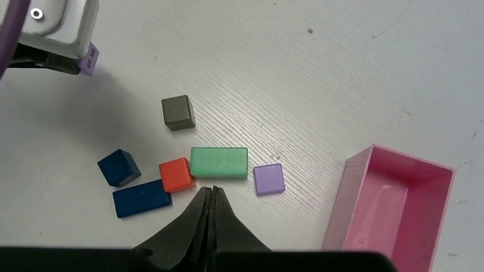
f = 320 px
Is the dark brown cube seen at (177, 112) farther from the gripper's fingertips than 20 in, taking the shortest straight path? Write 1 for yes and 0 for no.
0

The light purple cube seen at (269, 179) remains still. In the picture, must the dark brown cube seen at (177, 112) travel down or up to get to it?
down

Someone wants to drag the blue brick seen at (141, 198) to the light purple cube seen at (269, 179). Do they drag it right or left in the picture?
right

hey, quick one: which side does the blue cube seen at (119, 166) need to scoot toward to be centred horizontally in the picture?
right

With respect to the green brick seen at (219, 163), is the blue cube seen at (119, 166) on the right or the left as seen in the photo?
left

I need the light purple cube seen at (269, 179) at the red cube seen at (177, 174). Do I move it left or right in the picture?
left

